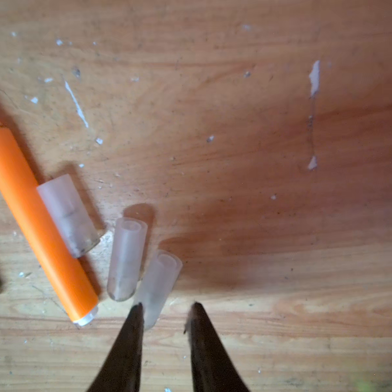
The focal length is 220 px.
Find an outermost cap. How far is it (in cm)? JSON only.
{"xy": [156, 288], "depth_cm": 10.9}
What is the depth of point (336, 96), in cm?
9.3
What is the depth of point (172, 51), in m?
0.094
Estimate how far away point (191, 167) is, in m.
0.104
